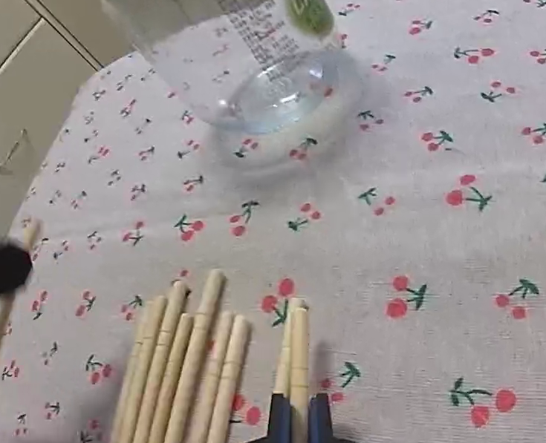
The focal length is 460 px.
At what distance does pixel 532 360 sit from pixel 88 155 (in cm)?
30.2

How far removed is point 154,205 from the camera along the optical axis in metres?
0.237

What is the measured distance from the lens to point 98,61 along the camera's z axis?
53.32 inches

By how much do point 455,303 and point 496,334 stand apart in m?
0.017

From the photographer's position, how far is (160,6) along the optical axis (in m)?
0.169

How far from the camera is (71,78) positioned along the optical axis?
1.286 m

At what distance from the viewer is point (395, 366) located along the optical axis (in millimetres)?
130

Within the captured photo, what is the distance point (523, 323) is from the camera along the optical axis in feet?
0.386

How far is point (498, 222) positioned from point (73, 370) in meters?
0.198

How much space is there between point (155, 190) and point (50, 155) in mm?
166

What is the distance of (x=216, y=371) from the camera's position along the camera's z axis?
0.158 meters

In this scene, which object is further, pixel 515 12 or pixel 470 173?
pixel 515 12

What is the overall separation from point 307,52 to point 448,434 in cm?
15.9

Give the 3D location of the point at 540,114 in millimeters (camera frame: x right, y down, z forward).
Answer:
(103, -46, 155)

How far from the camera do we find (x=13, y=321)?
0.253 metres

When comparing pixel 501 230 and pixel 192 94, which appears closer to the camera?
pixel 501 230

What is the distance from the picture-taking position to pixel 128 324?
7.81 inches

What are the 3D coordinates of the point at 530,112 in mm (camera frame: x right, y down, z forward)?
(101, -47, 158)

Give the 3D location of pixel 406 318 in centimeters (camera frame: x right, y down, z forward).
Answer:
(4.2, 3.0, 13.8)

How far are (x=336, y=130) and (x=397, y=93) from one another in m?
0.033

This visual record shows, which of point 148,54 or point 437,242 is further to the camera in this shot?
point 148,54

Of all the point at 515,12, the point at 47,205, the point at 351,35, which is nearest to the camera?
the point at 515,12

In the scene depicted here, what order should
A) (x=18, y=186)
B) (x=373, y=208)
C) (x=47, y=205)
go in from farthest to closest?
(x=18, y=186) > (x=47, y=205) > (x=373, y=208)
